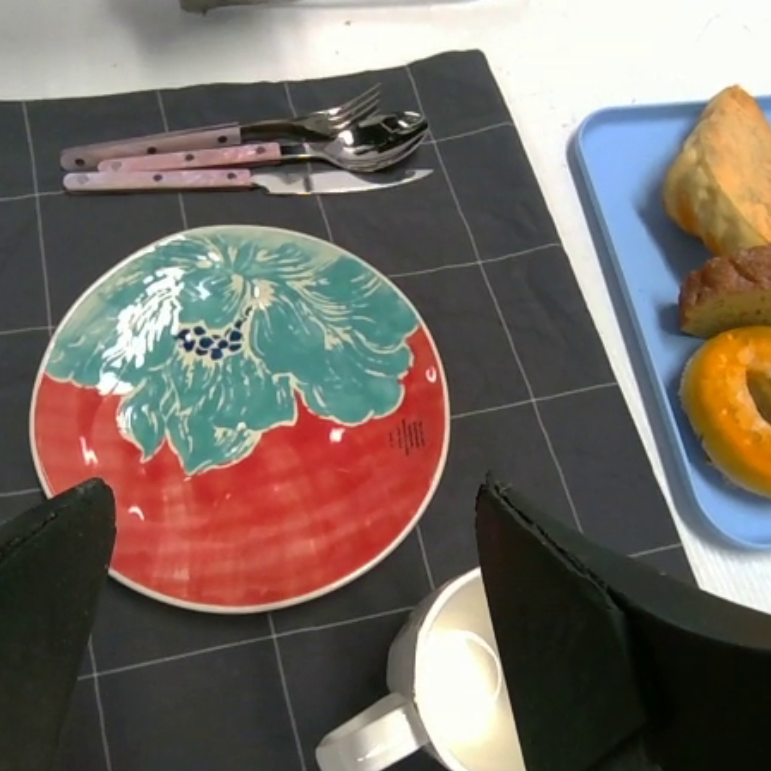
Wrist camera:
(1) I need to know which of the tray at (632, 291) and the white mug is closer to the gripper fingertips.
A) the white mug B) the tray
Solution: A)
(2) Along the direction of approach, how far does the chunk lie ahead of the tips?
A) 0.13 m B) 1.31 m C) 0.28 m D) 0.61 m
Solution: C)
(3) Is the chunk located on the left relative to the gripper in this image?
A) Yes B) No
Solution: B)
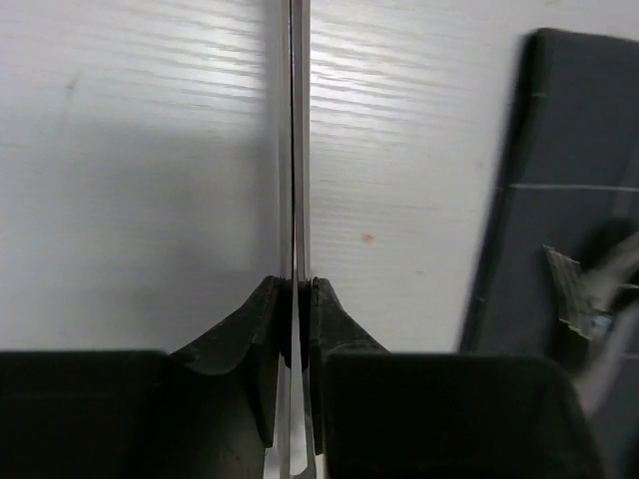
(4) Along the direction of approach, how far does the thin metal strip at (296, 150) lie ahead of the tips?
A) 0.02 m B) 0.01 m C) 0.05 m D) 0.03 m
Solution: D)
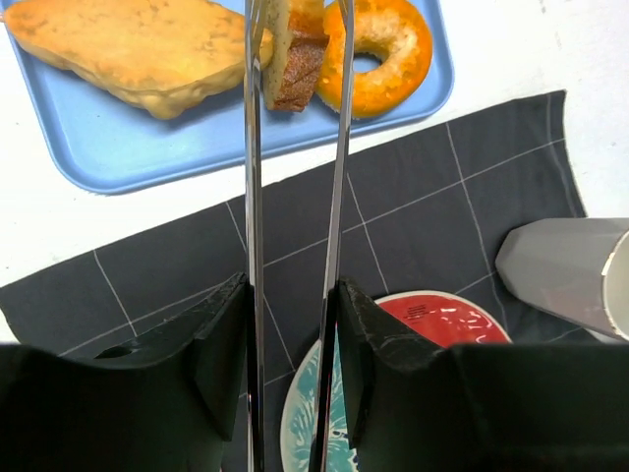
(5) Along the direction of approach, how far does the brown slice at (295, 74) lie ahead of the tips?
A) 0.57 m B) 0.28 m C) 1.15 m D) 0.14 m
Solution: D)
